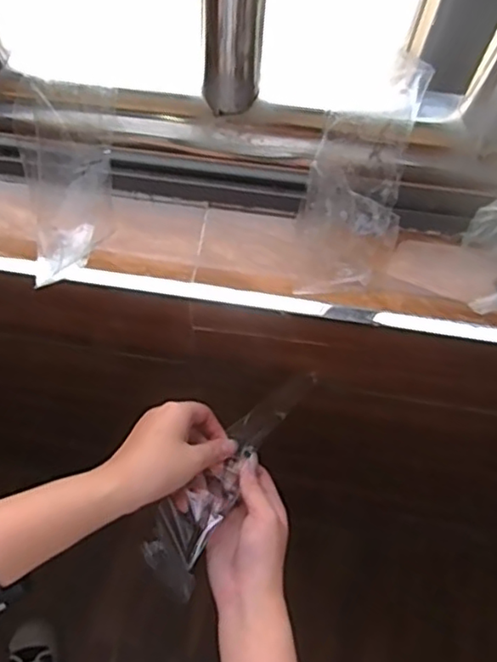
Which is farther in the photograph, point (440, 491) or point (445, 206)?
point (440, 491)

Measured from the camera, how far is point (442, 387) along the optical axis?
0.584 m

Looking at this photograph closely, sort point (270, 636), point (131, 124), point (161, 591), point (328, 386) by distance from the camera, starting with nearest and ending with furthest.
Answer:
point (131, 124) → point (270, 636) → point (328, 386) → point (161, 591)

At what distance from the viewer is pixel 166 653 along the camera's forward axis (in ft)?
4.153

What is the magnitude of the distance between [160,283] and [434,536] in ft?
3.581

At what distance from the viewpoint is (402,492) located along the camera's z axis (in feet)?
4.508

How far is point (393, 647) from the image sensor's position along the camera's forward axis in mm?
1354

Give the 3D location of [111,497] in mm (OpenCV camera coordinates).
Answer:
(-96, 116, 440)

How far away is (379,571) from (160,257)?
110.2 cm

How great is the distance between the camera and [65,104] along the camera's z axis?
0.331m

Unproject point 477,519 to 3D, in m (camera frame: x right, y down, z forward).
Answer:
(0.464, 0.384, 1.347)

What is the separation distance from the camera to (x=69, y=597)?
1.300 metres

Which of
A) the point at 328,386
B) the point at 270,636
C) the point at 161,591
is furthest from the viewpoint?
the point at 161,591

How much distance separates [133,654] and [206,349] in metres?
0.955

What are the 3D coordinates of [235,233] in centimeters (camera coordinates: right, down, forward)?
(-1.1, -7.8, 50.0)

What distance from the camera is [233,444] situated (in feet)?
1.754

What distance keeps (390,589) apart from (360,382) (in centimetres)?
93.6

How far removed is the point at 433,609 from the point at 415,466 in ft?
0.953

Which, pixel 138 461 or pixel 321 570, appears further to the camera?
pixel 321 570

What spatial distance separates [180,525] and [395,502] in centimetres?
98.4

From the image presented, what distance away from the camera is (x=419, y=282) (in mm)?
492

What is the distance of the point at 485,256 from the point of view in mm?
493

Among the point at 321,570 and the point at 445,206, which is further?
the point at 321,570
